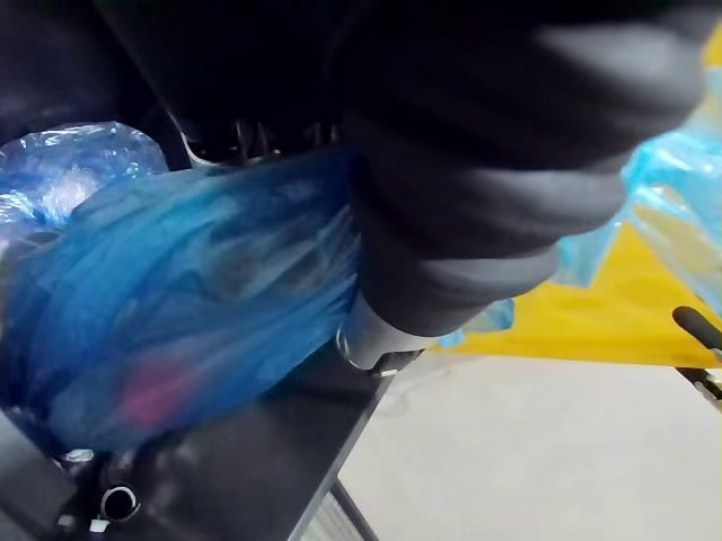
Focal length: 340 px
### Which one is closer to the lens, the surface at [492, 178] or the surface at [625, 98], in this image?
The surface at [625, 98]

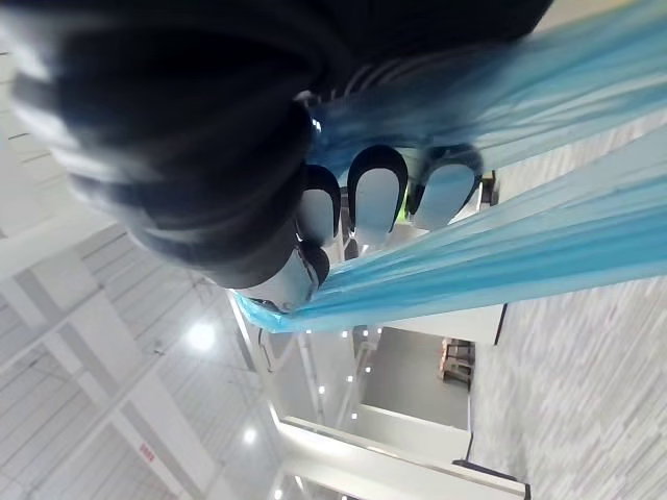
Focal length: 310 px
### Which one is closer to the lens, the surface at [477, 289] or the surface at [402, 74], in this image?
The surface at [402, 74]

